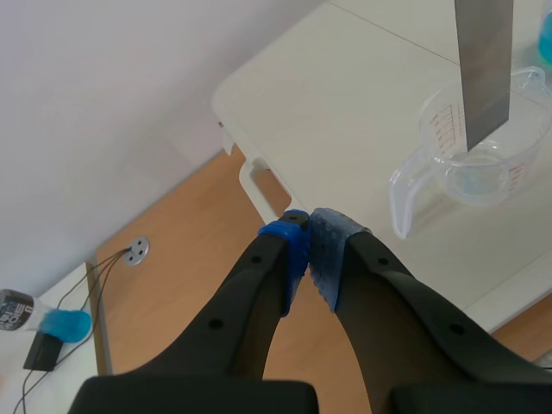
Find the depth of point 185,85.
Point 185,85 sits about 715 millimeters away.
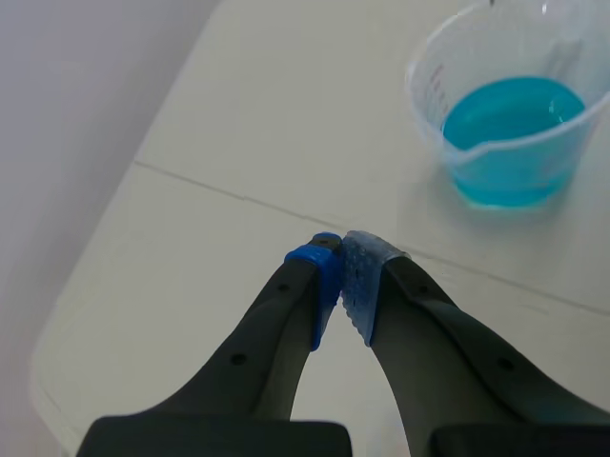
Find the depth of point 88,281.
Point 88,281 sits about 404 millimeters away.
